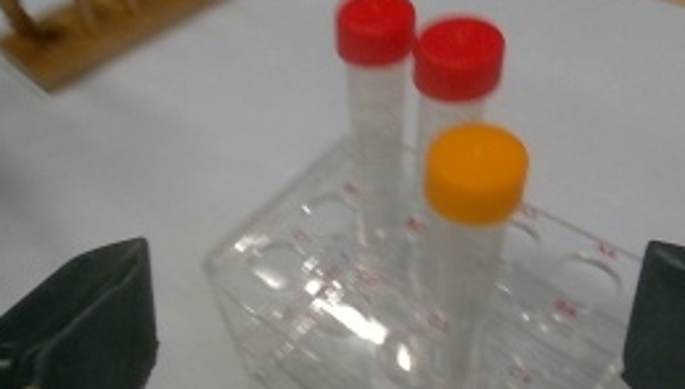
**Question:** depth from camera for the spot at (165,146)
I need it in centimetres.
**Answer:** 31.5

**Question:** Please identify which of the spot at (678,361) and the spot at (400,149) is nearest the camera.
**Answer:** spot at (678,361)

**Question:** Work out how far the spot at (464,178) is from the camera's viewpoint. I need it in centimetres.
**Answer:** 11.5

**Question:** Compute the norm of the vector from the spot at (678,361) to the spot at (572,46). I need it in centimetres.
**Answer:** 30.4

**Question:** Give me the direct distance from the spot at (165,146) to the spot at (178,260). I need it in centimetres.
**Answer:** 8.2

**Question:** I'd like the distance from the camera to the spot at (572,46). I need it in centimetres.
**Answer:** 34.9

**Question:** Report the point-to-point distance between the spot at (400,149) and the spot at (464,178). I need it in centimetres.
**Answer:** 6.2

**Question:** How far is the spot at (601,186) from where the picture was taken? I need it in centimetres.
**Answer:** 27.2

